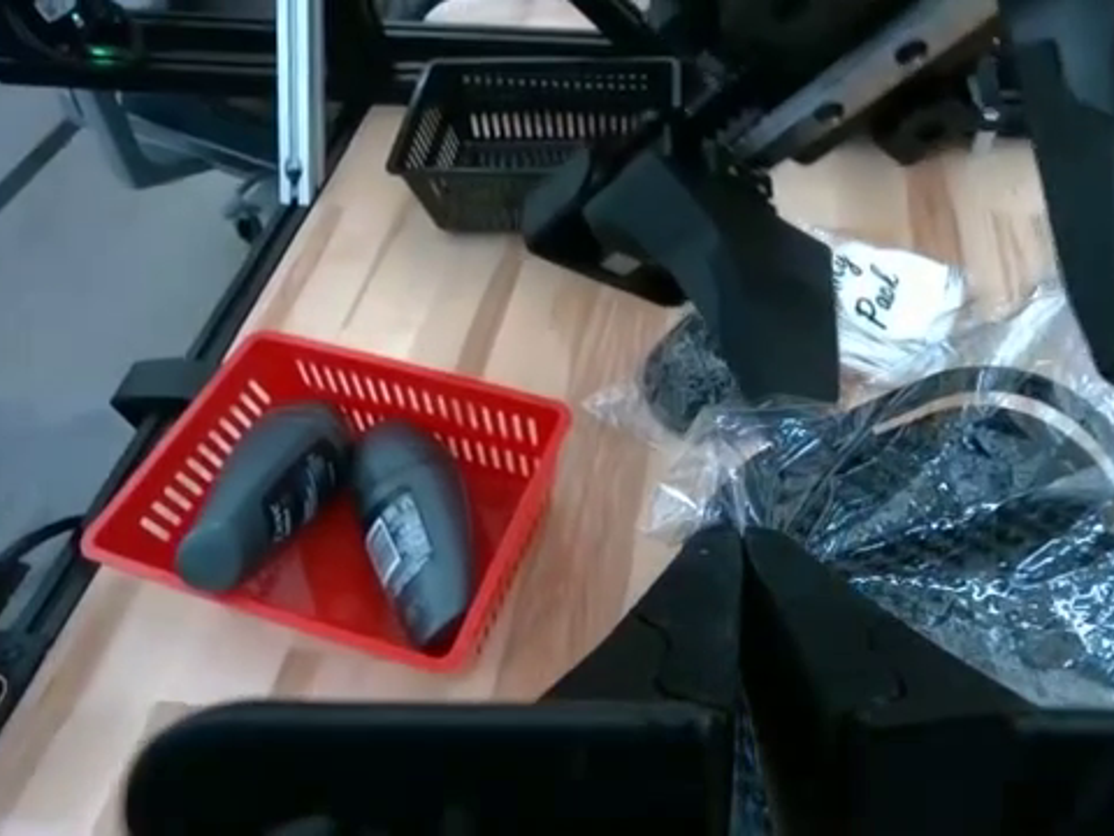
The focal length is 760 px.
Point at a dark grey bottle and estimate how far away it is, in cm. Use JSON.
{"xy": [404, 467], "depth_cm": 29.8}
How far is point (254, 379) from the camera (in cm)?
33.1
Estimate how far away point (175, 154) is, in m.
1.11
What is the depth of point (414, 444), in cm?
31.3
